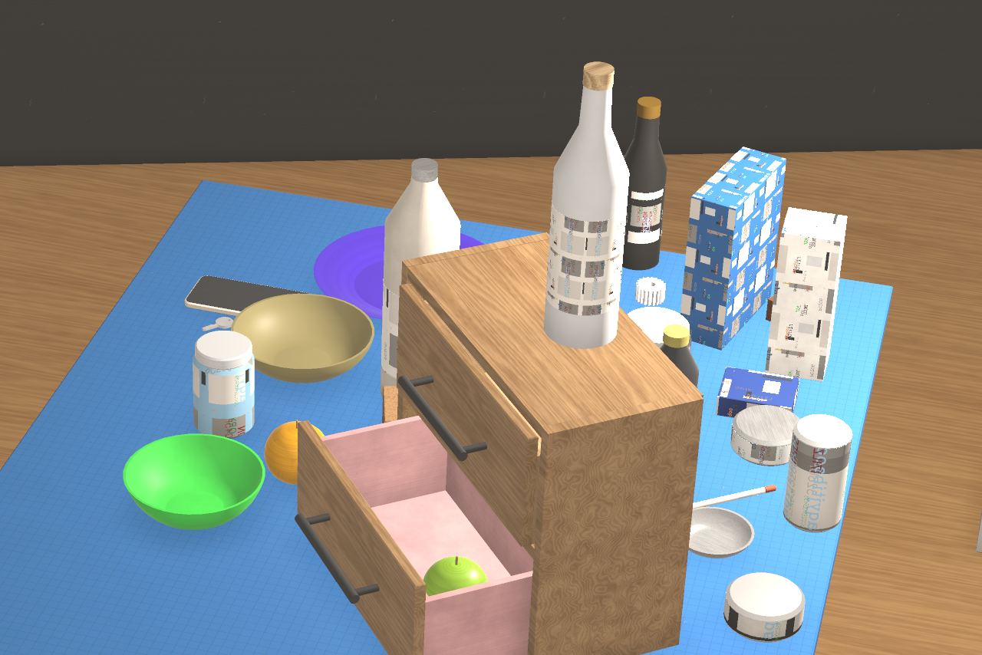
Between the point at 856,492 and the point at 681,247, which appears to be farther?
the point at 681,247

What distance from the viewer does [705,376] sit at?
333.3 cm

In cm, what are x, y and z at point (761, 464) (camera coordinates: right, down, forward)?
(31.6, 16.0, 316.9)

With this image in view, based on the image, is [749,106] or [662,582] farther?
[749,106]

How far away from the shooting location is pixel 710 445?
3.21m

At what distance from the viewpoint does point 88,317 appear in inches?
200.91

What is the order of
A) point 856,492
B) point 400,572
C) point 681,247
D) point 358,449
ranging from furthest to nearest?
point 681,247, point 856,492, point 358,449, point 400,572

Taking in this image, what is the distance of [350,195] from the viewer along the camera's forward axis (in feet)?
18.21

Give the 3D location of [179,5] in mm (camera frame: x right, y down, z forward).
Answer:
(-624, -646, 5447)

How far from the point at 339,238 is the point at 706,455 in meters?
0.63

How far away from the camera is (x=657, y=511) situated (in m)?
2.77

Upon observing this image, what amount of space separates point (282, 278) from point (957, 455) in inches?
69.24

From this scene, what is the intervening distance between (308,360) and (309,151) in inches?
93.65

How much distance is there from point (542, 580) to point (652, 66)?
118.92 inches

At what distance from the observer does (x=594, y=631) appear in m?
2.82

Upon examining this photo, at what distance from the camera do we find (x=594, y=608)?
2.80 m

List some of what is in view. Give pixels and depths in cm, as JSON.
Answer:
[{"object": "bowl", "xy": [304, 336], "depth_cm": 335.8}, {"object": "box", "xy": [732, 246], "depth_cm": 330.7}]

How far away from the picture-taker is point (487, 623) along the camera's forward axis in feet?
9.11
